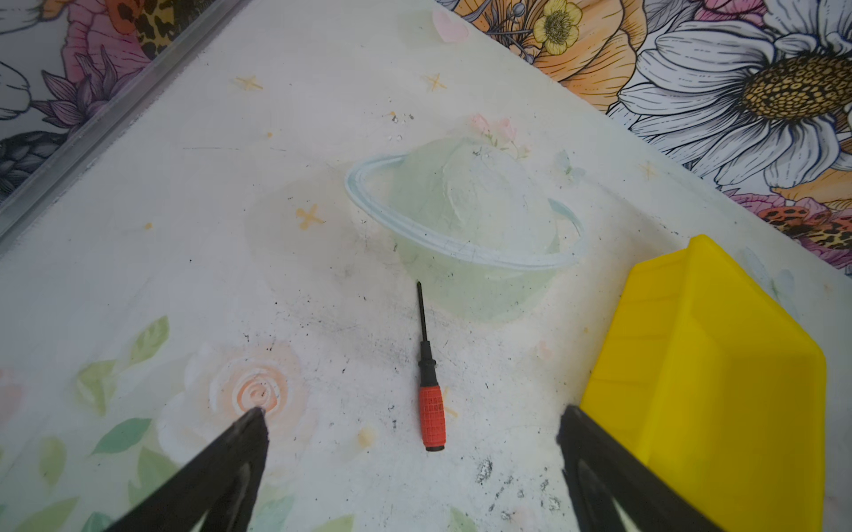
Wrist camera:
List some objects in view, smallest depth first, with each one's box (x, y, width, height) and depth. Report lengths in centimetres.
1. red screwdriver: [417, 281, 29, 170]; 22.7 cm
2. yellow plastic bin: [581, 235, 245, 297]; 34.3 cm

